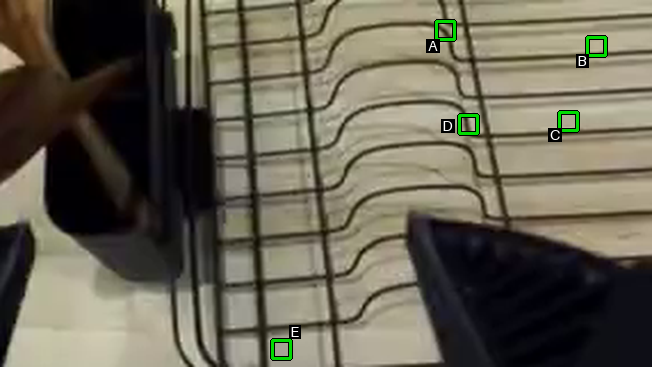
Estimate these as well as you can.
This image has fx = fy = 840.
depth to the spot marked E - 48.7cm
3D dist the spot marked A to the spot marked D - 7.0cm
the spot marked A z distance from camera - 57.5cm
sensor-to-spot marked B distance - 57.6cm
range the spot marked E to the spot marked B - 28.7cm
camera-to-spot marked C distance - 55.0cm
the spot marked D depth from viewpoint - 55.0cm
